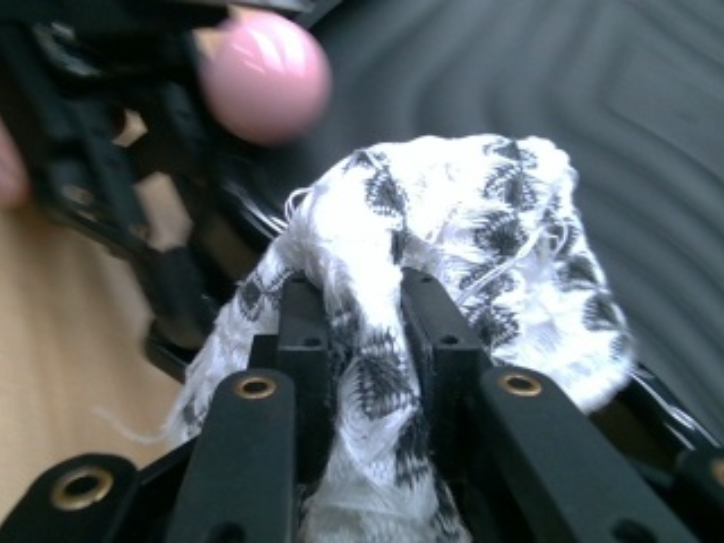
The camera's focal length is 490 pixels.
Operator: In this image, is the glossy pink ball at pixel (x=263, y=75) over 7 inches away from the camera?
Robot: no
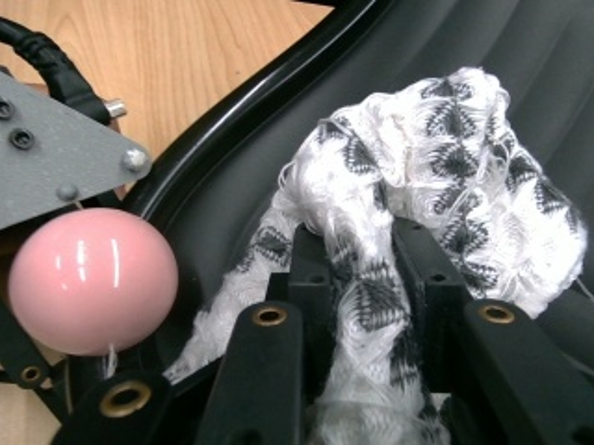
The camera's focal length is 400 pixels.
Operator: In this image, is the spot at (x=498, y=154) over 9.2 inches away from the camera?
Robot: no
